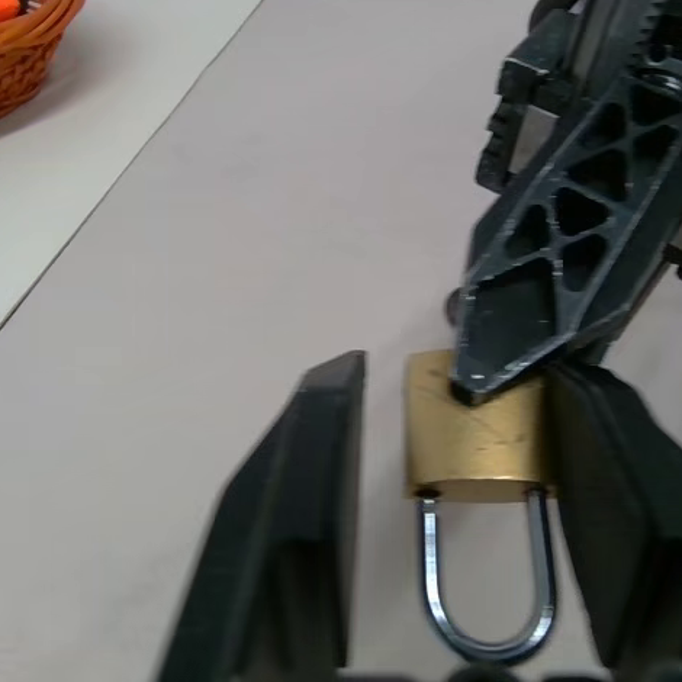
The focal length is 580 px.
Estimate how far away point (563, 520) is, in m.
0.091
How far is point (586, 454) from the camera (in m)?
0.080
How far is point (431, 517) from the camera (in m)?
0.088
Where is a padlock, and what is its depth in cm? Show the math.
Position in the image: (482, 453)
Endpoints: (420, 509), (546, 505)
Size in pixels = √((546 - 420)² + (509 - 505)²) = 126 px
Physical size ≈ 1.9 cm
Depth = focal length · physical size / size in pixels = 580 · 1.9 / 126 = 8.7 cm
